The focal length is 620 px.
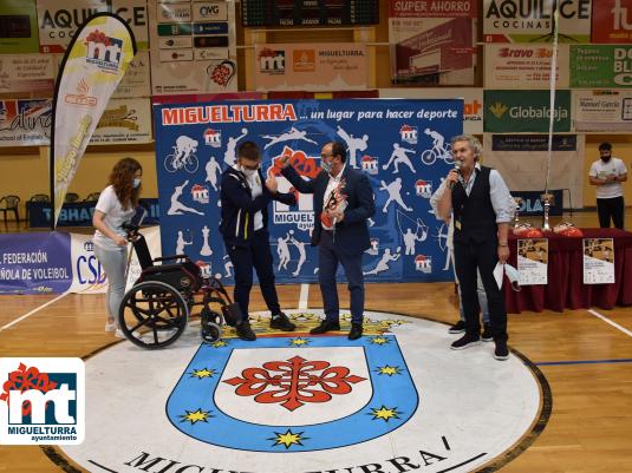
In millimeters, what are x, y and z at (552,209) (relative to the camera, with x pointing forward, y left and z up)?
(11741, -4481, 515)

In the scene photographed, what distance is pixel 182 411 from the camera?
3520mm

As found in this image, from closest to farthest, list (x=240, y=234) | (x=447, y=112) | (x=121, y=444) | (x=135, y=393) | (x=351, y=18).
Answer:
(x=121, y=444) → (x=135, y=393) → (x=240, y=234) → (x=447, y=112) → (x=351, y=18)

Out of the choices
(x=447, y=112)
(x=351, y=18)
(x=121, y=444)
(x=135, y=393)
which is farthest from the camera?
(x=351, y=18)

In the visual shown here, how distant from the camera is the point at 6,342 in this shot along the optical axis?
4.94 meters

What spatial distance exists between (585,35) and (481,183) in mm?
10013

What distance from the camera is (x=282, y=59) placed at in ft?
40.0

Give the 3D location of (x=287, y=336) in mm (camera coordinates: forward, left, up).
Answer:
(4802, 218, -773)

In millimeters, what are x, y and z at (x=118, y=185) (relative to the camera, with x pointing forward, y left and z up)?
(4530, 1425, 367)

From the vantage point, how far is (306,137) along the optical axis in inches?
252

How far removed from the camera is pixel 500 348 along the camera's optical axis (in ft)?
13.8

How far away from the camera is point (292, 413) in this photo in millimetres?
3460

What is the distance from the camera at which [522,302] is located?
5414mm

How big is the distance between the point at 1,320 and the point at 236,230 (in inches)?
102

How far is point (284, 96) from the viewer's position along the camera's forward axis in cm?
1236

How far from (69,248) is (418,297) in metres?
3.67

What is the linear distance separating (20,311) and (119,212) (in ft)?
6.62

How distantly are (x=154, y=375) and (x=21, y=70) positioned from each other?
10653mm

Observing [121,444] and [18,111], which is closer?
[121,444]

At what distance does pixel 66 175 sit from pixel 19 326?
4.85 ft

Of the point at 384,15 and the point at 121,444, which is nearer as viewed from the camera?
the point at 121,444

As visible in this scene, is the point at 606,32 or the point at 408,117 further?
the point at 606,32

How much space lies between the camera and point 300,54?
12156mm
